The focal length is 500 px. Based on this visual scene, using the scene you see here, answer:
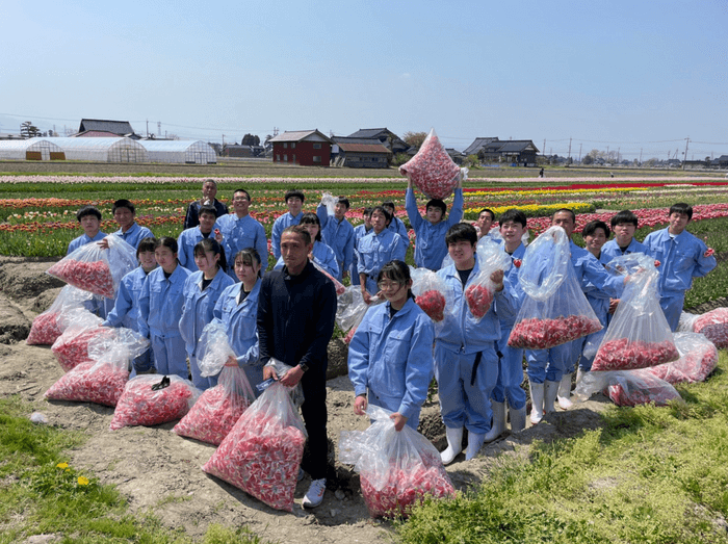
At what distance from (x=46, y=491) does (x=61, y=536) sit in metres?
0.48

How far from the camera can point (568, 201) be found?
26438mm

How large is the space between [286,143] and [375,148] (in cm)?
1208

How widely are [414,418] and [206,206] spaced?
3.88 metres

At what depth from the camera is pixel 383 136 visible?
7506 cm

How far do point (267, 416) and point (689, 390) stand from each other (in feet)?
13.7

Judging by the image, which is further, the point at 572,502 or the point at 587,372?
the point at 587,372

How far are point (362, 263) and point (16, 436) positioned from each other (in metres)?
4.07

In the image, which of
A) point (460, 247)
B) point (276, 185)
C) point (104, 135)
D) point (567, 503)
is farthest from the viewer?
point (104, 135)

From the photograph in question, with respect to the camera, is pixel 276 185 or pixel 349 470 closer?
pixel 349 470

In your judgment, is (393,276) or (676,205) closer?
(393,276)

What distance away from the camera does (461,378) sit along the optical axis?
13.5ft

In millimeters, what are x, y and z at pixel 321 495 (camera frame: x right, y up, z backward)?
(-311, -1651, -3668)

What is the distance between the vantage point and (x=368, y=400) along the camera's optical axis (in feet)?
11.9

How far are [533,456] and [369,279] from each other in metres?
3.39

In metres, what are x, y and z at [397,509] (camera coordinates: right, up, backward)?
(0.21, -1.47, -3.09)

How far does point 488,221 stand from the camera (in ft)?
19.3

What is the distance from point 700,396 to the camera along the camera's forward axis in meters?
4.74

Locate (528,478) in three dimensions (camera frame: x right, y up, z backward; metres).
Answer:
(1.12, -1.41, -3.38)

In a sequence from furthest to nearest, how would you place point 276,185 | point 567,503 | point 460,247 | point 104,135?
point 104,135, point 276,185, point 460,247, point 567,503

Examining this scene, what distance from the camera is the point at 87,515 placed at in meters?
2.98

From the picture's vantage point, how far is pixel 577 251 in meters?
4.77

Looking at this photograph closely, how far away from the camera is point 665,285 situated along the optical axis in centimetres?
602
